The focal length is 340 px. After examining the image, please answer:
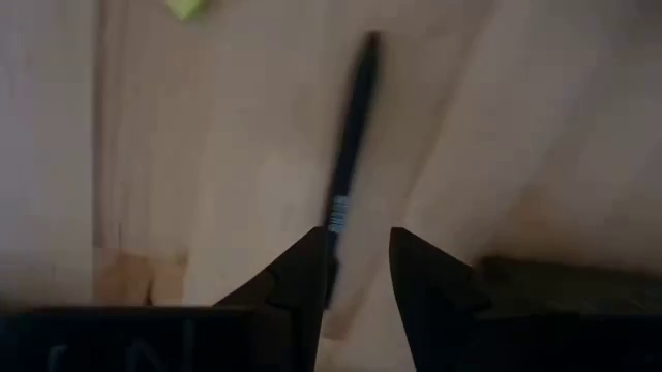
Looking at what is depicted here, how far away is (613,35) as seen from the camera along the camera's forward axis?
12.7 cm

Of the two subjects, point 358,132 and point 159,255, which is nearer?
point 358,132

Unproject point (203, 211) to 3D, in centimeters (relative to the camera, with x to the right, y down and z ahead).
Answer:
(-6.1, 1.0, 15.6)

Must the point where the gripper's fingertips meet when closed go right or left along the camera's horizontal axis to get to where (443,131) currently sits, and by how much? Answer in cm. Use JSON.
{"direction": "right", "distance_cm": 3.7}

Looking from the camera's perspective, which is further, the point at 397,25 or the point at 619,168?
the point at 619,168

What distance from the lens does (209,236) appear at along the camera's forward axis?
162 mm

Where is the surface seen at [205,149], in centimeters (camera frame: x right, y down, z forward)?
(-5.5, -1.7, 14.3)

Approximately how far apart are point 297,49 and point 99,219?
0.122 m

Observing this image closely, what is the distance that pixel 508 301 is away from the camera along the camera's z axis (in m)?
0.061

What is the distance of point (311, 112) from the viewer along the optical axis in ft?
0.452

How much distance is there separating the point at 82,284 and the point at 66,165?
0.222 feet

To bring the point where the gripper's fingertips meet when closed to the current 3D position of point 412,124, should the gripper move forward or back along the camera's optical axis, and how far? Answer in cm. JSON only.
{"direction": "forward", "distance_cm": 3.1}

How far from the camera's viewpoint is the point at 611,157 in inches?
5.83

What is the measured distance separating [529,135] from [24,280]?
0.255m

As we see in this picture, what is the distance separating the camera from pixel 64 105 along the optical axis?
5.29 inches

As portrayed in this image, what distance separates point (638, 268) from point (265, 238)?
0.194 meters

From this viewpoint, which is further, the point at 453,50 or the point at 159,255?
the point at 159,255

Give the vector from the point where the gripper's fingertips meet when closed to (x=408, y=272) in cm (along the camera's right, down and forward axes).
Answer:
(0.9, 0.3, -2.2)

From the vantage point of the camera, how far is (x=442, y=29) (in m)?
0.125

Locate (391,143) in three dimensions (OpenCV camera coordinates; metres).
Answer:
(0.025, -0.020, 0.144)

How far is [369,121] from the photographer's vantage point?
14.0 centimetres

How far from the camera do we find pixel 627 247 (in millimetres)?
169

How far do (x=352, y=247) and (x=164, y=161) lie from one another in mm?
95

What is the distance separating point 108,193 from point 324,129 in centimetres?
10.3

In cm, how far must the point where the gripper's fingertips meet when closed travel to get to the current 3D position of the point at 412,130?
5.9
